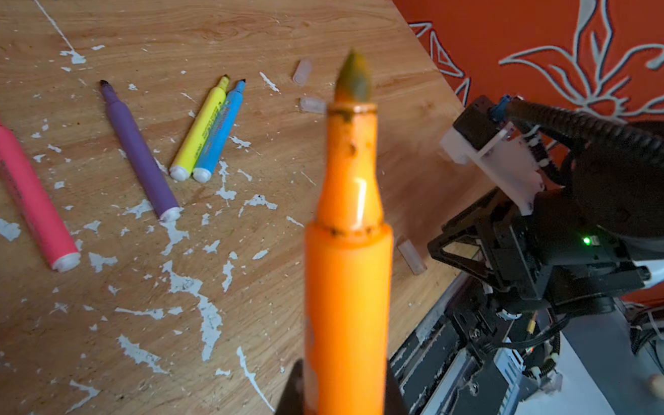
[request] Give me the range from the camera to point (332, 280). In mm, please. Just the number.
[reply] 53
[request] How far is the orange pen seen at (347, 259) from where the picture was taken? In mm, please. Just the number.
[reply] 52
[request] What's the distance to point (417, 347) from the camera position? In mm, please. Just the number.
[reply] 352
[request] Taking 900 mm as the threshold, is point (522, 87) beyond it from the camera?
[reply] Nope.
[request] Depth of point (421, 65) from the viewer? In mm, please. Just the number.
[reply] 587
